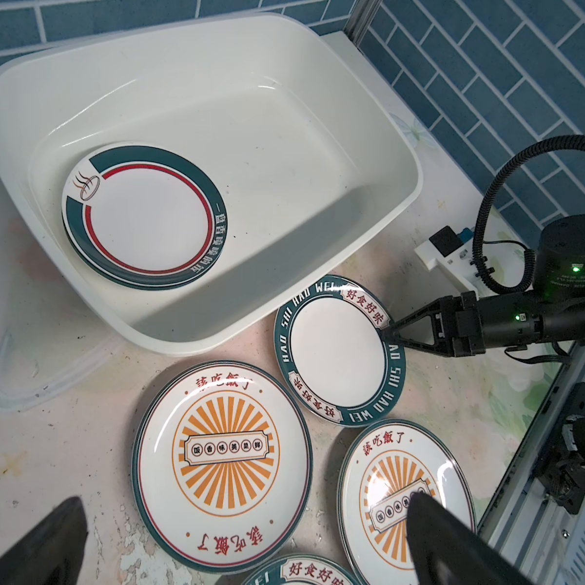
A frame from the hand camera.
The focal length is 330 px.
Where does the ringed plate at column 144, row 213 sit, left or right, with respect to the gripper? Left.
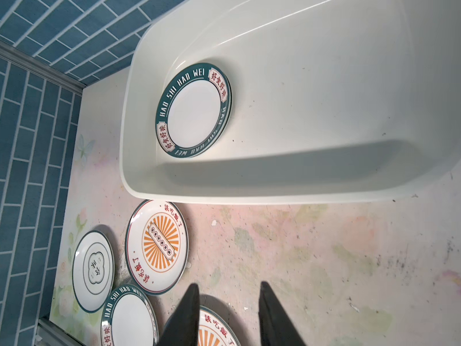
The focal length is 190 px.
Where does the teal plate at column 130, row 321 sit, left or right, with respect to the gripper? Left.
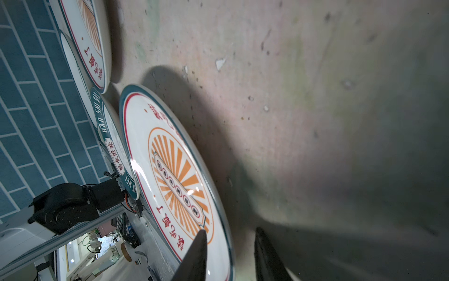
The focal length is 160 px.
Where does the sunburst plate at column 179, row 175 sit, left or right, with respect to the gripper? Left.
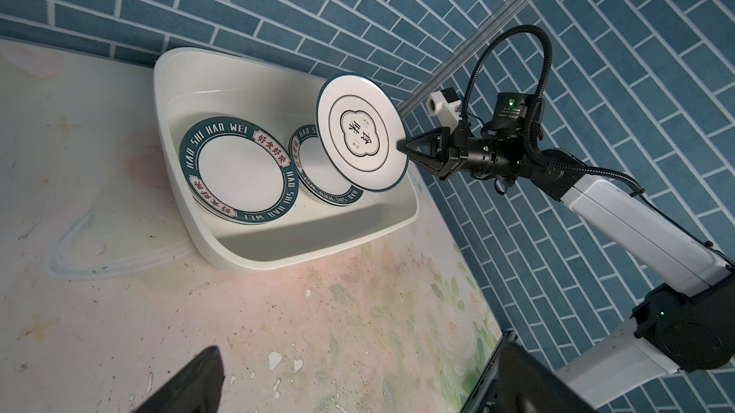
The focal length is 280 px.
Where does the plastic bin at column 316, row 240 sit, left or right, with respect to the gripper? Left.
